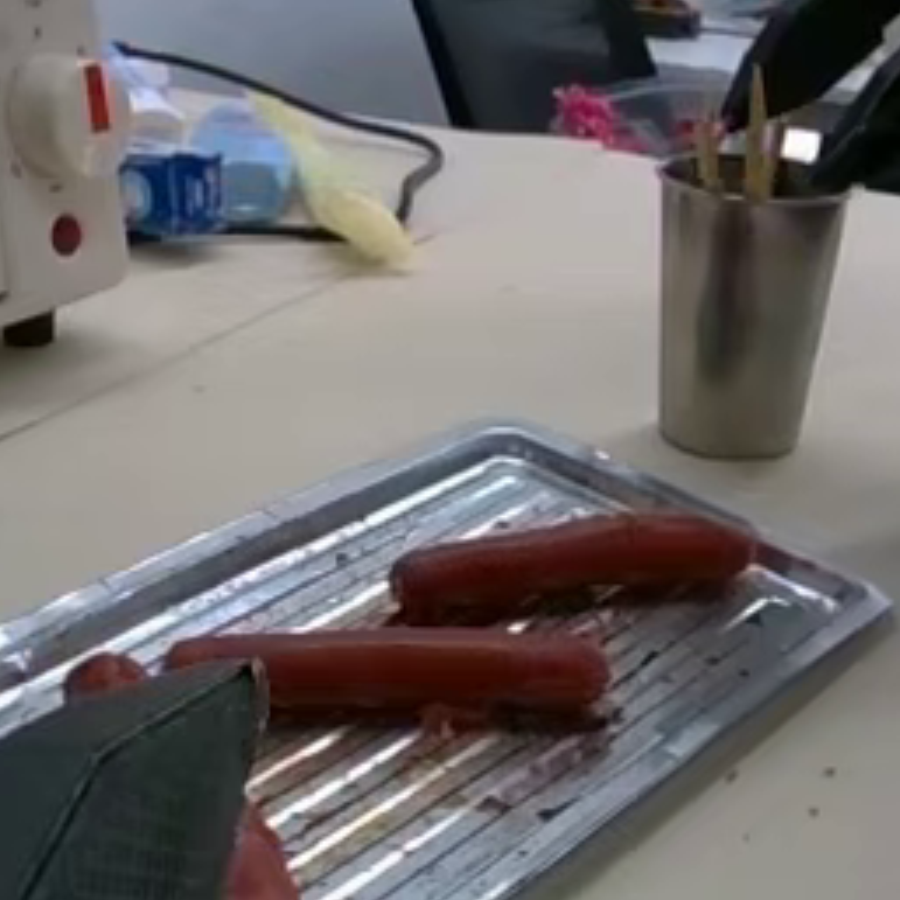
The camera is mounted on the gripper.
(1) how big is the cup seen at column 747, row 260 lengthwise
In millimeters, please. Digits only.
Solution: 78
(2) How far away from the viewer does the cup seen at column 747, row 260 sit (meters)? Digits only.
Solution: 0.411
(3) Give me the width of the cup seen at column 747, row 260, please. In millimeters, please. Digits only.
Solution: 50
